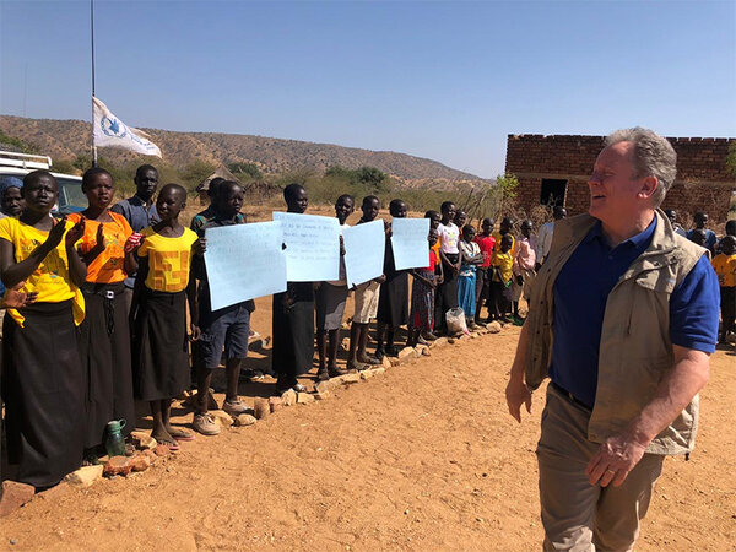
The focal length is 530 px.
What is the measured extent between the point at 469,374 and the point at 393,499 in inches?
110

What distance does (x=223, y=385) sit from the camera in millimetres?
5473

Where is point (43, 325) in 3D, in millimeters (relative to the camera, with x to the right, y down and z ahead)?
(-1972, 302, 3242)

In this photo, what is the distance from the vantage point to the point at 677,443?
80.7 inches

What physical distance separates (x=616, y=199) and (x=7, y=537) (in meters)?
3.45

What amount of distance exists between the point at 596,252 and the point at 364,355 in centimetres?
440

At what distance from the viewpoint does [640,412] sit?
1.87m

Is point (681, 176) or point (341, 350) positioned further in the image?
point (681, 176)

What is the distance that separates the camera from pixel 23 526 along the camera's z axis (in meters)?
2.96

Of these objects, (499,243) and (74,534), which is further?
(499,243)

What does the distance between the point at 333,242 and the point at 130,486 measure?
2804mm

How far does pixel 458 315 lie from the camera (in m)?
7.53

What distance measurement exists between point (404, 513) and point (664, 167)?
244cm

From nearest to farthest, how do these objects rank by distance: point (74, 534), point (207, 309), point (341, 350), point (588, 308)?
point (588, 308)
point (74, 534)
point (207, 309)
point (341, 350)

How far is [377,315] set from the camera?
21.8ft

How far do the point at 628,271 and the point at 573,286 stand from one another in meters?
0.26

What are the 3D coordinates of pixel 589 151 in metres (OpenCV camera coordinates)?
(6.58, -3.70, 15.86)

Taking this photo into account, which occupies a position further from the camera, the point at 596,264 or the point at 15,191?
the point at 15,191

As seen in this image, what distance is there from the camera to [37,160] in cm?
1095

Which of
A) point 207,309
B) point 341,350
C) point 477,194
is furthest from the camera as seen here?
point 477,194

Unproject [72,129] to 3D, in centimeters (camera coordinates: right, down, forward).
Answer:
(-3774, -1875, 6825)

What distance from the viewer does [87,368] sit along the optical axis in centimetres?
361

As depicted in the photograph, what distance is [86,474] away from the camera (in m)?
3.40
